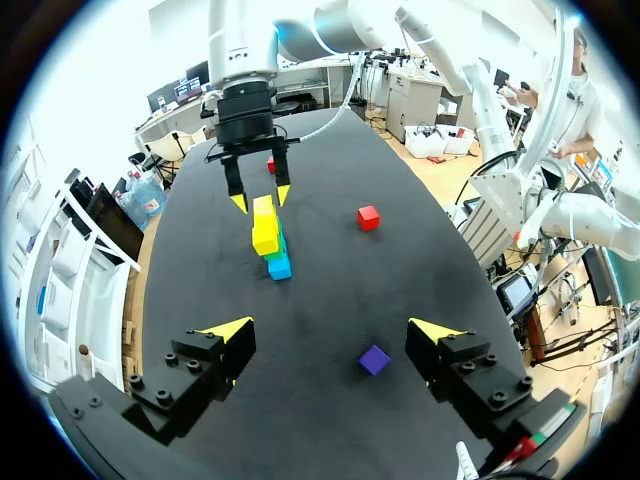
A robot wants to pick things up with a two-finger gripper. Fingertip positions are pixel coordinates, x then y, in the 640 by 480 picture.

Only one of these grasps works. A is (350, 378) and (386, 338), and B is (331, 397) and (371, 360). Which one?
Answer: A

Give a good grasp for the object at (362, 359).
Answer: [[357, 374], [385, 347]]

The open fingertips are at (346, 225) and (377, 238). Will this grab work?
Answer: No

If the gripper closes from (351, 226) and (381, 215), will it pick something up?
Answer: Yes

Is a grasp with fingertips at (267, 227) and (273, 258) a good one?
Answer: No

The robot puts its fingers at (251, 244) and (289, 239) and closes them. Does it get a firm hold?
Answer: Yes

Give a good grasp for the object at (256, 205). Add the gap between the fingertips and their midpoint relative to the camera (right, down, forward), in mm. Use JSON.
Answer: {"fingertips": [[250, 233], [290, 228]], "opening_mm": 66, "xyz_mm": [-94, -21, 319]}

